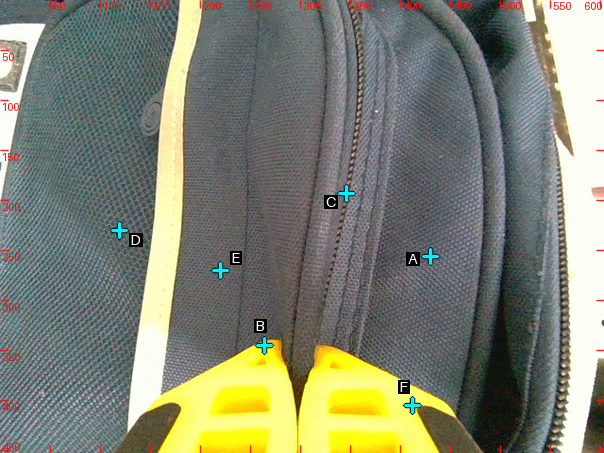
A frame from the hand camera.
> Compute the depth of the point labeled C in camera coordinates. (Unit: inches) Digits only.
3.4
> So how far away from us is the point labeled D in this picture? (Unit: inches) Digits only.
5.1
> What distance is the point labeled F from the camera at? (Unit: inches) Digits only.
2.5
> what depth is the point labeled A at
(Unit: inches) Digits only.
3.9
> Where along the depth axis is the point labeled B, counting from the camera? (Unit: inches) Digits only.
3.5
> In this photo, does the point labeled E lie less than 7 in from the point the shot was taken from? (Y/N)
Y
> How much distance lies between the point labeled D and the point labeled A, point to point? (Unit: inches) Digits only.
4.0
